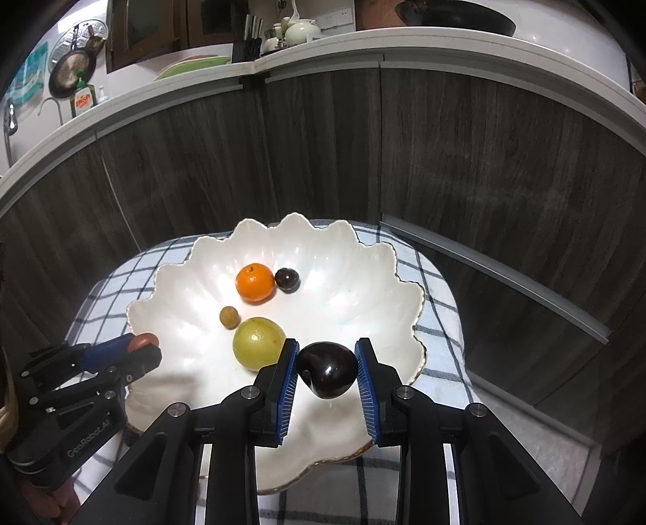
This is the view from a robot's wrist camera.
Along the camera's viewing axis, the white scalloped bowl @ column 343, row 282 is 27 centimeters out.
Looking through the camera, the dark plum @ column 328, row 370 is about 10 centimeters away.
